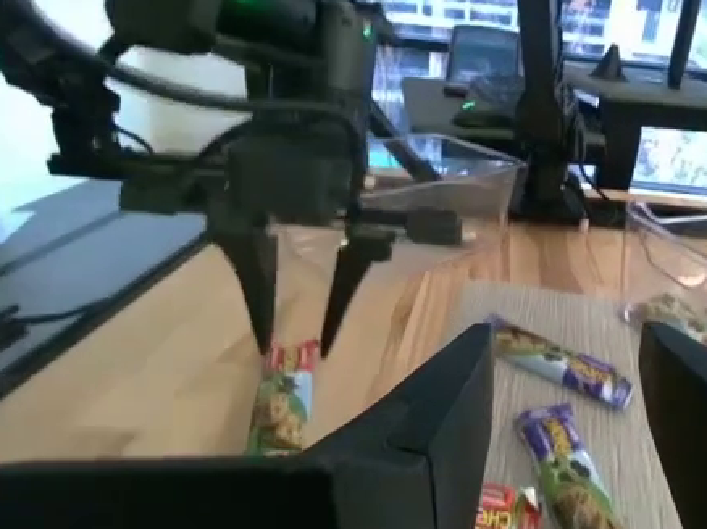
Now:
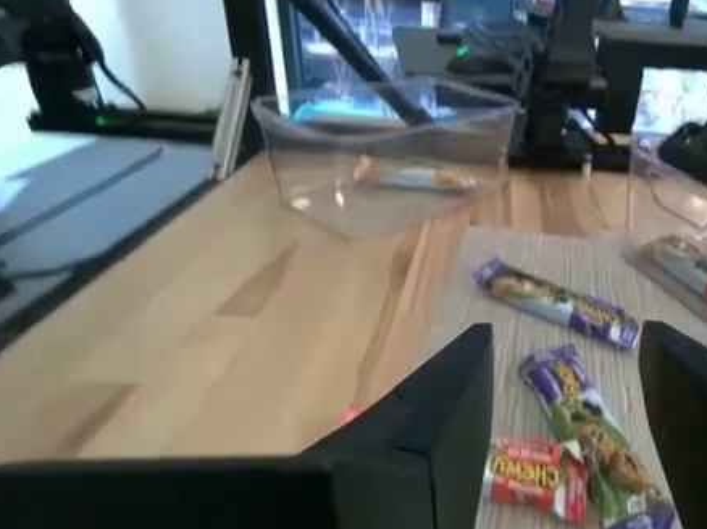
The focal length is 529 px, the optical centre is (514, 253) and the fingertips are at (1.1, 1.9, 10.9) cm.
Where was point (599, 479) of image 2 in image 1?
out of view
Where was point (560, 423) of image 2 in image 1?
[548, 481]
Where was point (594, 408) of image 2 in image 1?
[582, 469]
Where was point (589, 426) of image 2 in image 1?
[574, 488]
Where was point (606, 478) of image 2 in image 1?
out of view
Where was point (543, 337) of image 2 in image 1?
[537, 395]
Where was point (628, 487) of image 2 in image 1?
out of view
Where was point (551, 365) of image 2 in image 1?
[545, 422]
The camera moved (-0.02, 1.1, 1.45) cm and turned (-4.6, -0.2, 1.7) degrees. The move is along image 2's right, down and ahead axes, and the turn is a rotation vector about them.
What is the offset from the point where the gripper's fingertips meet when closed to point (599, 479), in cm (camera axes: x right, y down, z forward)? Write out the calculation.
In image 1: out of view, so can't triangulate
Depth by eye ≈ 25.9 cm
Right of the camera = (x − centre x) × depth ÷ focal length = (599 − 514) × 25.9 ÷ 529 = 4.2 cm
Down from the camera = (y − centre y) × depth ÷ focal length = (479 − 253) × 25.9 ÷ 529 = 11.1 cm
From the fingertips = (right, down, depth) − fingertips = (4.2, 11.1, 25.9) − (1.1, 1.9, 10.9) = (3.1, 9.2, 15.0) cm
Would the fingertips close on that exact spot? no
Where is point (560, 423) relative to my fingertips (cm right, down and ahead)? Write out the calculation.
In image 1: (548, 481)
Lens distortion: small, but the parallax is too slight for a reliable depth
Depth by eye ≈ 29.1 cm
Right of the camera = (x − centre x) × depth ÷ focal length = (560 − 514) × 29.1 ÷ 529 = 2.5 cm
Down from the camera = (y − centre y) × depth ÷ focal length = (423 − 253) × 29.1 ÷ 529 = 9.4 cm
From the fingertips = (right, down, depth) − fingertips = (2.5, 9.4, 29.1) − (1.1, 1.9, 10.9) = (1.4, 7.5, 18.2) cm
Would the fingertips close on that exact spot? no
